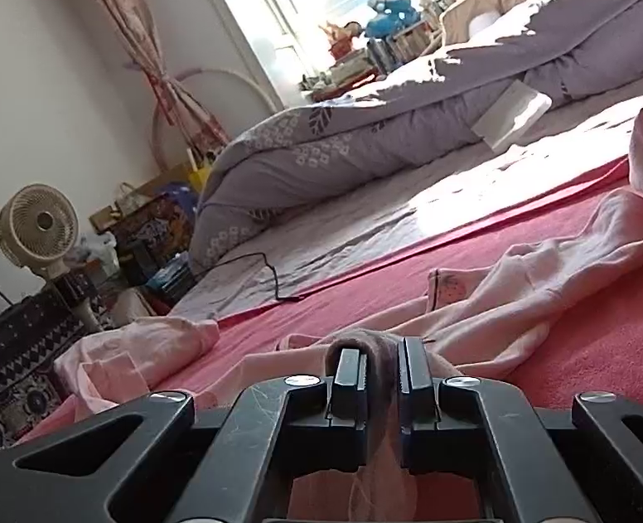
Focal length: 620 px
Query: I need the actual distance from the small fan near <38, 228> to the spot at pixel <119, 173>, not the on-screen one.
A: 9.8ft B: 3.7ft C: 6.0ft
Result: B: 3.7ft
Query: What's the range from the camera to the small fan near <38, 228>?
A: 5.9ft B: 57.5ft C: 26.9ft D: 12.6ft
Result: A: 5.9ft
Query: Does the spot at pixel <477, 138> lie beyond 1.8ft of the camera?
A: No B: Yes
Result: B: Yes
